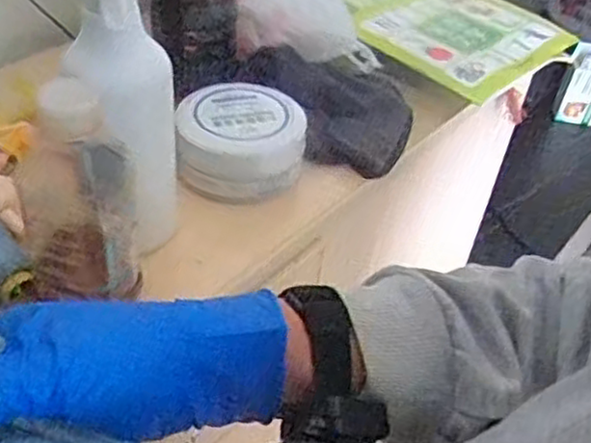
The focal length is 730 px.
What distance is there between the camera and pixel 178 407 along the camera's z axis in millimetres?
301

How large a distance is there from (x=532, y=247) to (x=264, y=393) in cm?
157.5

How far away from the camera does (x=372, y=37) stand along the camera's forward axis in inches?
27.16

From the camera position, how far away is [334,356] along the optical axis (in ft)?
1.047

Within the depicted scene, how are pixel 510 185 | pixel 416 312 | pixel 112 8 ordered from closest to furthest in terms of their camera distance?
1. pixel 416 312
2. pixel 112 8
3. pixel 510 185

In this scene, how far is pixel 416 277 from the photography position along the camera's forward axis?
353 millimetres

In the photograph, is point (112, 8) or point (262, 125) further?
point (262, 125)

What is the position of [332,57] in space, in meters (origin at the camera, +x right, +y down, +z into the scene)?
(0.033, -0.150, 0.663)

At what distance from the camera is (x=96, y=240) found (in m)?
0.417

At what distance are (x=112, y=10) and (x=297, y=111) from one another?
225 millimetres

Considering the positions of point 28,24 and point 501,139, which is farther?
point 501,139

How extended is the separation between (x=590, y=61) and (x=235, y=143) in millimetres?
1217

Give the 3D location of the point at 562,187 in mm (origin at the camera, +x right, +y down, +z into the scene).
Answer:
(627, -80, 1717)

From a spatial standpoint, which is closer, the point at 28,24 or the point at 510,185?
the point at 28,24

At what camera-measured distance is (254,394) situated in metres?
0.316

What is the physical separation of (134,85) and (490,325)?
25.2 centimetres

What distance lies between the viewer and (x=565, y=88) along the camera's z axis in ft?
5.012

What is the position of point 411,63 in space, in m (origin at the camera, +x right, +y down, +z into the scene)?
(0.106, -0.145, 0.667)

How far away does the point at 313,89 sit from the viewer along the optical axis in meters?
0.635

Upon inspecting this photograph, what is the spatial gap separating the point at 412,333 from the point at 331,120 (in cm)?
32.2

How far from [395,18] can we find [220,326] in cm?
49.3

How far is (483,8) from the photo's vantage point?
74.4 cm

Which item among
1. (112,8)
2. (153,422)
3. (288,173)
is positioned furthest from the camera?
(288,173)
